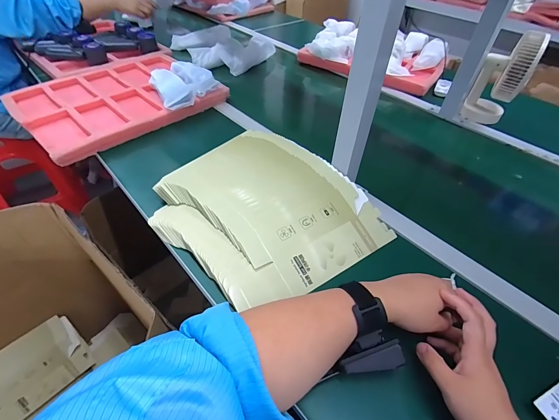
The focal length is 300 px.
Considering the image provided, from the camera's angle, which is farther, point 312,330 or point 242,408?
point 312,330

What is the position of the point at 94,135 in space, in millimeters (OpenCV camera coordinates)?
(-376, -150, 603)

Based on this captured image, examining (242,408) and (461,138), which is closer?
(242,408)

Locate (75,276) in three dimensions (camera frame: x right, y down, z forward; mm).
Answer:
(-607, 199, 887)

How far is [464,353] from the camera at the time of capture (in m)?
0.30

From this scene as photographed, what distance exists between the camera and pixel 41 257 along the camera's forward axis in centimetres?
80.6

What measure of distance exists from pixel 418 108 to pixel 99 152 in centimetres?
81.6

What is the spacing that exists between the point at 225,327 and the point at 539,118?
4.190ft

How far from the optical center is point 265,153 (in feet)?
1.76

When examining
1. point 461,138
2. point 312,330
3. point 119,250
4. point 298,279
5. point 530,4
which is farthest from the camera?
point 530,4

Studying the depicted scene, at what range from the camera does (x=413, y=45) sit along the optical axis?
102.7 cm

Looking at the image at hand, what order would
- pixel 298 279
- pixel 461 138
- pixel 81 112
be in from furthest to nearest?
1. pixel 461 138
2. pixel 81 112
3. pixel 298 279

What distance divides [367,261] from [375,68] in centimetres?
27.7

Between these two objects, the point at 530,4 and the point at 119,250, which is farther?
the point at 530,4

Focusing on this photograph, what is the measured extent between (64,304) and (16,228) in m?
0.30

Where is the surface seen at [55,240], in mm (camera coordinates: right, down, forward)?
(-595, 80, 790)

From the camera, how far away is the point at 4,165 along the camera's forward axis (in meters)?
1.42

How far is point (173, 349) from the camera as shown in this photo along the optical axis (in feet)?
0.91

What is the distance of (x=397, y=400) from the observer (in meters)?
0.33

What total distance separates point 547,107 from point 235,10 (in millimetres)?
1265

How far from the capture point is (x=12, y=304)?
812mm

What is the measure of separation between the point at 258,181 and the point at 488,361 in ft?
1.21

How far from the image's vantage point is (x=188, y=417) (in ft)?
0.74
